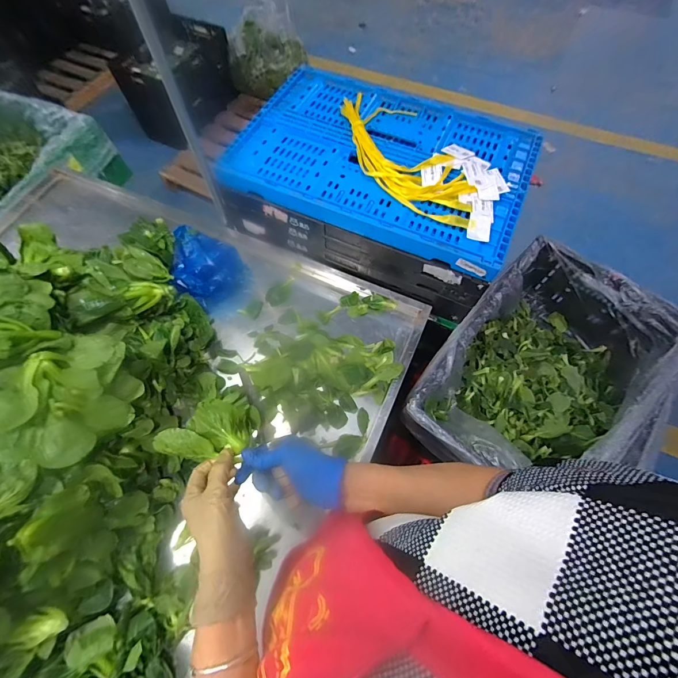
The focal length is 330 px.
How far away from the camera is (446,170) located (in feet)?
2.08

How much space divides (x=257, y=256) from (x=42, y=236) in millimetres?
420

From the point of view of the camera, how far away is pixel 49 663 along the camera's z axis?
443 millimetres

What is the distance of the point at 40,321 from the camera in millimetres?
456

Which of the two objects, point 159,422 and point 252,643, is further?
point 159,422

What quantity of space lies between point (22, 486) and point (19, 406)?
93 mm

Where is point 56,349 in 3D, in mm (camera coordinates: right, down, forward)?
(-375, 13, 436)

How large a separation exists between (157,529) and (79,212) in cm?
78.1

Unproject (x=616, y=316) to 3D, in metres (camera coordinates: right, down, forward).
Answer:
(0.651, -0.053, 0.768)

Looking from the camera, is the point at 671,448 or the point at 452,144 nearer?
the point at 452,144

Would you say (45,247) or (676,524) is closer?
(676,524)

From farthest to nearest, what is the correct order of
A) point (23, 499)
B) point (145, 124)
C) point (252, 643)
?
point (145, 124)
point (23, 499)
point (252, 643)

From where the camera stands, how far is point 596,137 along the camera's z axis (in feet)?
5.86

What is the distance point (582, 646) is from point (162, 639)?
1.877 feet

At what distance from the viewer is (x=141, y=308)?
22.99 inches

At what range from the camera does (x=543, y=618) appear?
172 mm

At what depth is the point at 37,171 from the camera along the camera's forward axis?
0.91 meters

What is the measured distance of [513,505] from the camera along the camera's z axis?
8.95 inches

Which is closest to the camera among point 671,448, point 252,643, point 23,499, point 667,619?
point 667,619

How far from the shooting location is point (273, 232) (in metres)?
0.74

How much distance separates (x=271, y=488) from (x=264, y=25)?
220.3cm

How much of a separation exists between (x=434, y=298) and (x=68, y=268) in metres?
0.67

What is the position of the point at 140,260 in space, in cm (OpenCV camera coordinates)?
(-38.7, -15.3, 63.8)
